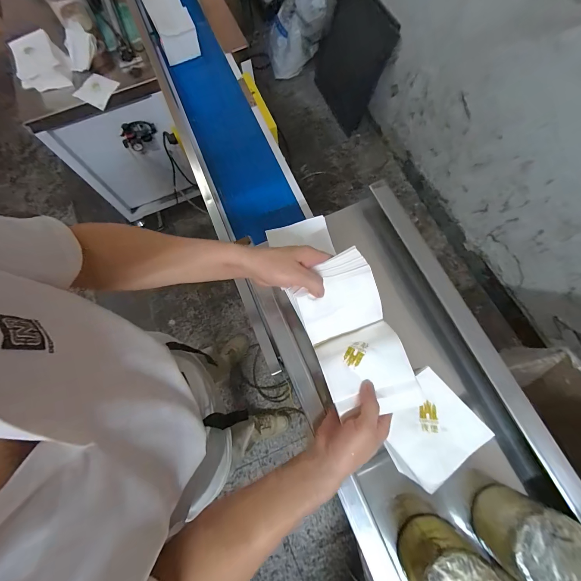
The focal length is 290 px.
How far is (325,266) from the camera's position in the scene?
0.396 metres

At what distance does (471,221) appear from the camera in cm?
134.6

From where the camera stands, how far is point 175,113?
1.101 metres

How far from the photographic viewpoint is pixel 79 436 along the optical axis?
0.255m

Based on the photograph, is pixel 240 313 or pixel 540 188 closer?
pixel 540 188

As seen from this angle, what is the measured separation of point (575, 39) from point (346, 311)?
1019 mm

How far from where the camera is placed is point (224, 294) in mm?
1583

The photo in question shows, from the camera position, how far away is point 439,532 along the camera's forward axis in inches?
15.30

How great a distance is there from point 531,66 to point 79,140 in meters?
1.568

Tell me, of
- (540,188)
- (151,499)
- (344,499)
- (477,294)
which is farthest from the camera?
(477,294)

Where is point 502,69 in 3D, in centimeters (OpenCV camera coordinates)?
(70.5, -73.6, 97.3)

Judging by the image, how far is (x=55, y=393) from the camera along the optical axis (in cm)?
25.2

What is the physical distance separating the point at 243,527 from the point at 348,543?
119.6 centimetres

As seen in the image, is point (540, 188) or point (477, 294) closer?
point (540, 188)

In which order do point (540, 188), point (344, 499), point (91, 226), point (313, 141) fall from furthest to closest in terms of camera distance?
1. point (313, 141)
2. point (540, 188)
3. point (344, 499)
4. point (91, 226)

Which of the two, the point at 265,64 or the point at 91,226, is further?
the point at 265,64

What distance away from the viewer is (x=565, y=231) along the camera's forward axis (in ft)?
3.211

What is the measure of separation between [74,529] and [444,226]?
164.7 cm

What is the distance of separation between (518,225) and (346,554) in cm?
147.8

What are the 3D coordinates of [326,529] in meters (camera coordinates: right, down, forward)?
(0.149, 1.003, 1.237)

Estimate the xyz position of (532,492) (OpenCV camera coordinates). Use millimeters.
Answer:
(347, 291, 425)

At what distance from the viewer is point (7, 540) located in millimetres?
179

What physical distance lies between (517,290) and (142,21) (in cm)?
180.2
